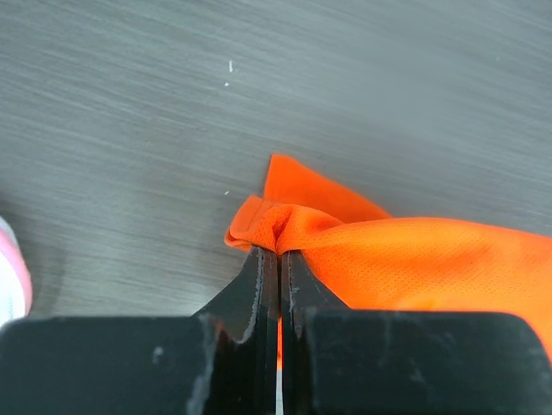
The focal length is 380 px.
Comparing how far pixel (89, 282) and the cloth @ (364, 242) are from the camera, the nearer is the cloth @ (364, 242).
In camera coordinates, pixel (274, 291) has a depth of 0.096 m.
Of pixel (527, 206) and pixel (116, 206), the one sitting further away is pixel (527, 206).
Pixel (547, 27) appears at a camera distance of 0.421 m.
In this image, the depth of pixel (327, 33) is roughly 0.376 m.
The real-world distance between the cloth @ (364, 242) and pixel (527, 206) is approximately 0.361 m.
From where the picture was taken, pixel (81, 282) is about 0.335 m away.
